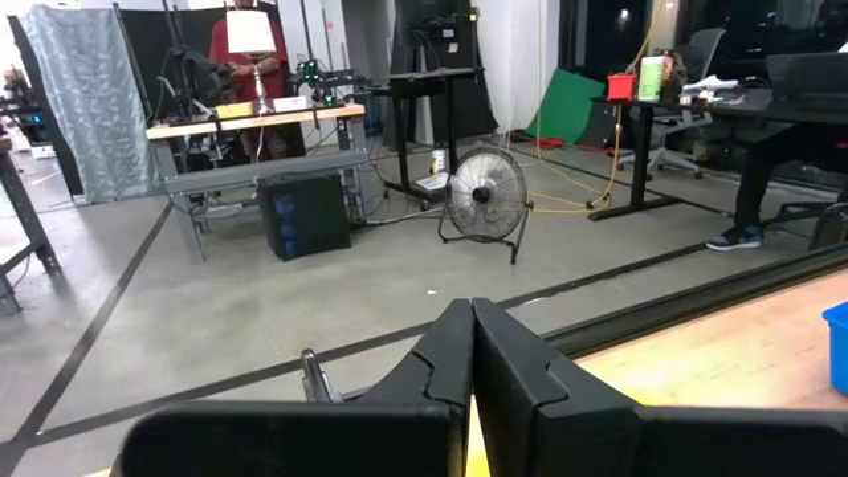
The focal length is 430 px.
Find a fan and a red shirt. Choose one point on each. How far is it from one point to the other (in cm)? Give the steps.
Fan: pixel (486, 204), depth ≈ 232.8 cm
Red shirt: pixel (272, 85), depth ≈ 272.1 cm
Difference across the image ≈ 153.5 cm
Depth difference = 272.1 − 232.8 = 39.3 cm
Straight-line distance = √(difference across the image² + depth difference²) = √(153.5² + 39.3²) = 158.5 cm
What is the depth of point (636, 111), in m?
2.89
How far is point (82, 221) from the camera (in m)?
3.52
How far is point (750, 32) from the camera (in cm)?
326.8
